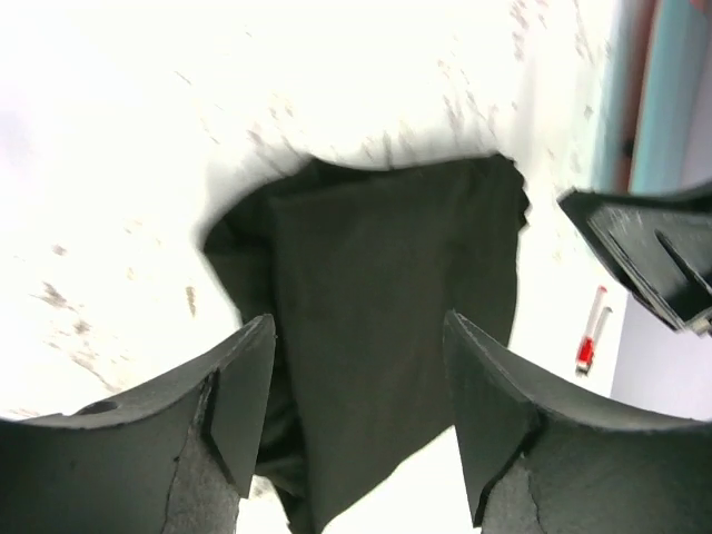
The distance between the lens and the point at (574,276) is 52 cm.
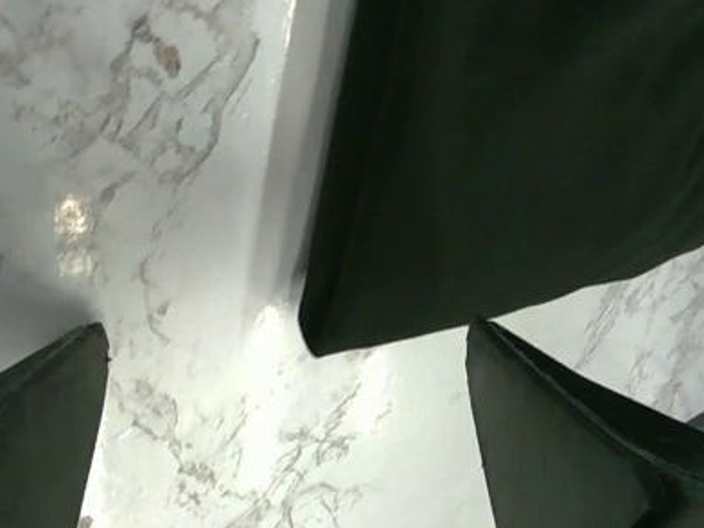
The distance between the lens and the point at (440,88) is 16 cm.
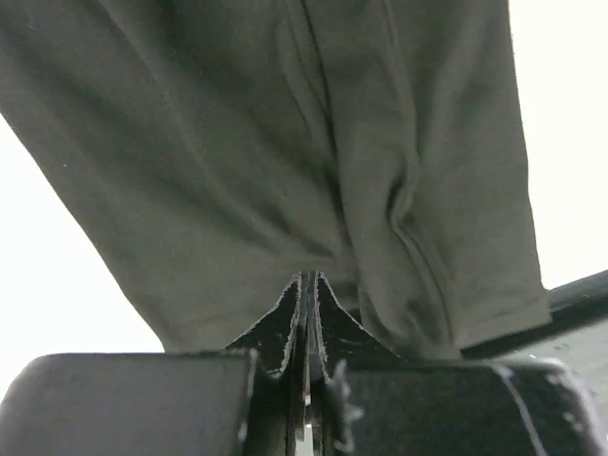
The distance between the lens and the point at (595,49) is 16 cm.
